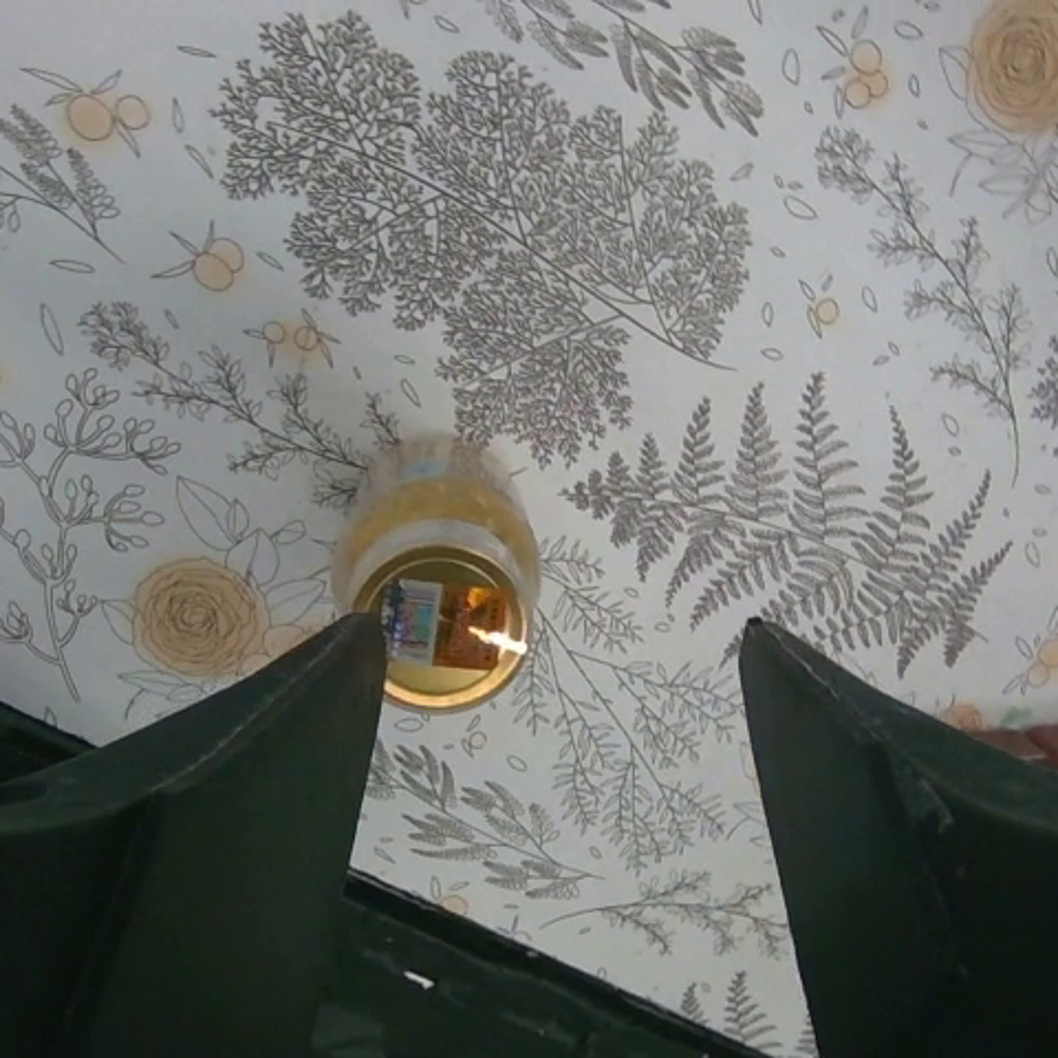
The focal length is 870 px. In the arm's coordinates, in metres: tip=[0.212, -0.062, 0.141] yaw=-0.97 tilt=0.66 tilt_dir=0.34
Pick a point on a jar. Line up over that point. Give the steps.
Jar: pixel (437, 549)
Where the gripper would land: (530, 580)
Offset right in the picture ≈ -0.019 m
Offset up in the picture ≈ 0.008 m
Picture right, in the arm's axes = (cos(yaw), sin(yaw)) = (cos(-0.97), sin(-0.97)) = (0.565, -0.825)
Picture up, in the arm's axes = (-sin(yaw), cos(yaw)) = (0.825, 0.565)
Move = offset right · picture right + offset up · picture up = -0.019 · (0.565, -0.825) + 0.008 · (0.825, 0.565) = (-0.004, 0.020) m
Target = tip + move = (0.212, -0.062) + (-0.004, 0.020) = (0.208, -0.042) m
Distance to move = √((-0.004)² + 0.020²) = 0.02040 m
Lined up to begin with (within 0.02 m)? 0.02040 ≥ 0.02, so no
